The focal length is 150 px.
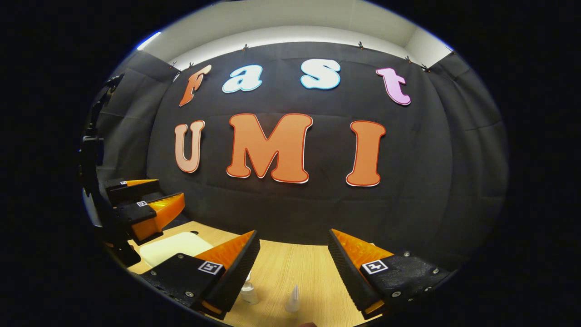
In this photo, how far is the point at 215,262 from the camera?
0.240ft

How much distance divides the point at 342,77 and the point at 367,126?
0.290 m

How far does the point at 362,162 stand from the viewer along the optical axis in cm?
52.9

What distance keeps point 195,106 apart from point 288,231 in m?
0.910

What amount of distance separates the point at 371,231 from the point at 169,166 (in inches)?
47.30

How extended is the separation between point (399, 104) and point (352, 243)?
0.725 m

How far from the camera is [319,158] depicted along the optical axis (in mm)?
550

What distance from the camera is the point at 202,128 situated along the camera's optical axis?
62.4 cm

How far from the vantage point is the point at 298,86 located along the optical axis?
21.91 inches

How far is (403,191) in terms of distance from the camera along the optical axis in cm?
51.0

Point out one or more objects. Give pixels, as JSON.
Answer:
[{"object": "white cone-topped tube", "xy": [293, 299]}, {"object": "suitcase", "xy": [174, 247]}, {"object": "small white bottle", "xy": [248, 293]}]

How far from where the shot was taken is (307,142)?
554mm

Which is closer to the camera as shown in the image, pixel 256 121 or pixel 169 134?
pixel 256 121

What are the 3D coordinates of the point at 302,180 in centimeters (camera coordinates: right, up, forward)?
(4.5, -6.0, 56.0)

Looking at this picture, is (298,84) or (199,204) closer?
(298,84)

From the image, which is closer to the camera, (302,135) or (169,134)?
(302,135)

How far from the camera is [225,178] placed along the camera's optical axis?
2.023 ft

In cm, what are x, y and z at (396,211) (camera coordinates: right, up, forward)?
(48.7, -23.6, 52.1)
